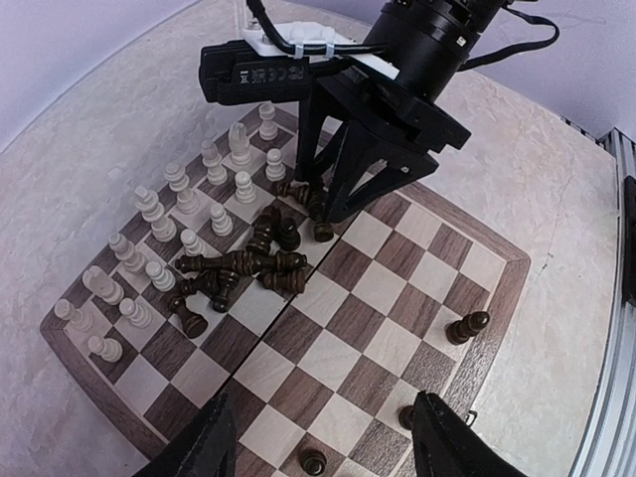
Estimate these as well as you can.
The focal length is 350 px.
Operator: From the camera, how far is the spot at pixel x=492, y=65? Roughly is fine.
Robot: about 47 cm
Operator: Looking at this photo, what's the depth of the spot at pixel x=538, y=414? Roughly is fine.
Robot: about 22 cm
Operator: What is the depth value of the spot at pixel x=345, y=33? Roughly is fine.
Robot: about 44 cm
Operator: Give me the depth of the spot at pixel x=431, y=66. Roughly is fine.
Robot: about 17 cm
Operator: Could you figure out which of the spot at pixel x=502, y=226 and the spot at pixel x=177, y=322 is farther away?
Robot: the spot at pixel x=502, y=226
